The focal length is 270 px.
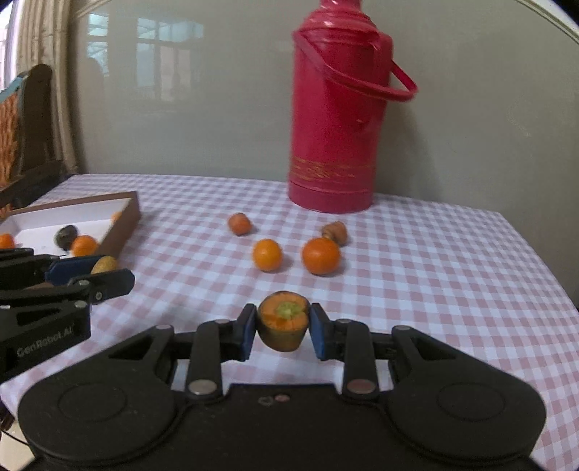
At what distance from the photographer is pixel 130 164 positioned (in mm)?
586

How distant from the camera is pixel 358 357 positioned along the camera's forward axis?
71mm

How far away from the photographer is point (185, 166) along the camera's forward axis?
56.1 centimetres

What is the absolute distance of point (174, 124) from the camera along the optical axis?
1.687 ft

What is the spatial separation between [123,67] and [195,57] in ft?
0.69

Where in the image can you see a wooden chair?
[32, 126]

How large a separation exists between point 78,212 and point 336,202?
0.41 m

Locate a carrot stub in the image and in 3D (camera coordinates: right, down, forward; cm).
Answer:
(283, 326), at (0.0, 3.6, 11.4)

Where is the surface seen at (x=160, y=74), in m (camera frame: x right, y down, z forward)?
(-0.269, -0.369, 0.458)

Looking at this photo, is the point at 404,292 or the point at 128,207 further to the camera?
the point at 128,207

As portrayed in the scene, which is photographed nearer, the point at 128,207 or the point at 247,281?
the point at 247,281

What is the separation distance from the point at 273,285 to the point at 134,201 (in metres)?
0.25

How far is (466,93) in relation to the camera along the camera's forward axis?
0.35 meters

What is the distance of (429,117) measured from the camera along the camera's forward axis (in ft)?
1.32

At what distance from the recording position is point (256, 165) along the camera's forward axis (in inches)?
20.69

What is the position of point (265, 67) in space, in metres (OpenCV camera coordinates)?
(-0.034, -0.325, 0.420)

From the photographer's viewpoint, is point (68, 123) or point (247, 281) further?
point (68, 123)

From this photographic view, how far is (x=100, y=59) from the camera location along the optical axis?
1.462 feet

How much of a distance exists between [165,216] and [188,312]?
0.694 feet
